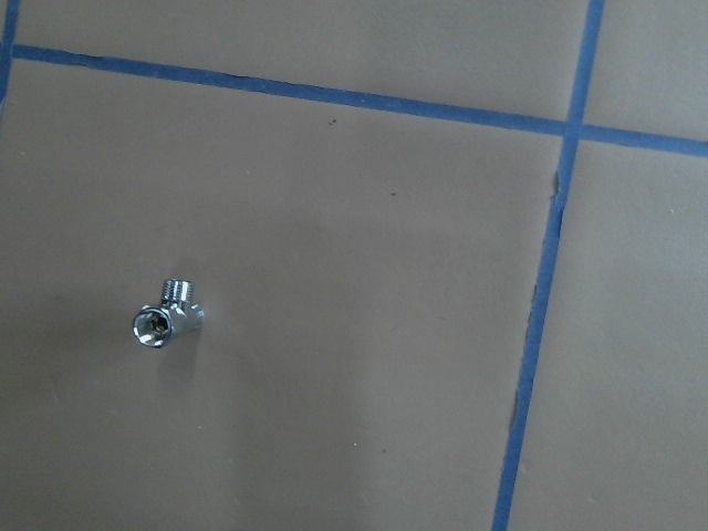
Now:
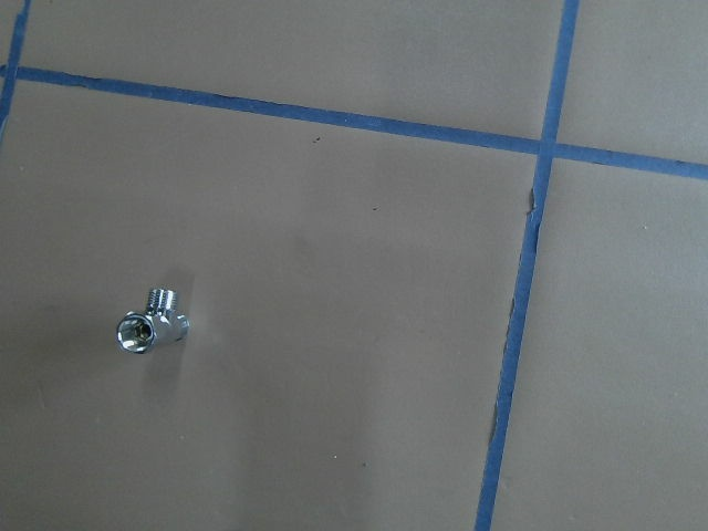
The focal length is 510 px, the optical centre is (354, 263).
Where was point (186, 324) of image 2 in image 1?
[201, 314]
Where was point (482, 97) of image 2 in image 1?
[506, 76]
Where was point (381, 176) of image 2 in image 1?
[400, 160]
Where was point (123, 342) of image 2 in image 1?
[140, 337]
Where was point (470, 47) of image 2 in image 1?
[494, 21]
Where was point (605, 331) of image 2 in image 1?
[628, 317]
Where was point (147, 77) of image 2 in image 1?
[152, 56]
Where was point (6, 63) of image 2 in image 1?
[1, 41]
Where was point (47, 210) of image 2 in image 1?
[51, 198]
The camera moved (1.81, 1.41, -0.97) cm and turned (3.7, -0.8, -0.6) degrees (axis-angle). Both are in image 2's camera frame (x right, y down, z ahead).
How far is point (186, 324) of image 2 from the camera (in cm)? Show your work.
In image 1: (201, 314)
Lens distortion: small
Corrected for the turn = (201, 314) rotated by (-3.7, 0.8, 0.6) degrees = (207, 346)
Disparity in y = 346 - 324 = 22 px
Pixels from centre = 346 - 263 = 83 px
Depth = (focal length * move down - pixels from centre * move ahead) / disparity = (510 * 1.41 - 83 * (-0.97)) / 22 = (719.1 - (-80.51)) / 22 = 799.61 / 22 = 36.3 cm
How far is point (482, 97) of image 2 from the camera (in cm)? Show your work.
In image 1: (506, 76)
Lens distortion: small
Corrected for the turn = (506, 76) rotated by (-3.7, 0.8, 0.6) degrees = (512, 113)
Disparity in x = 512 - 482 = 30 px
Pixels from centre = 512 - 354 = 158 px
Depth = (focal length * move right - pixels from centre * move ahead) / disparity = (510 * 1.81 - 158 * (-0.97)) / 30 = (923.1 - (-153.26)) / 30 = 1076.36 / 30 = 35.9 cm
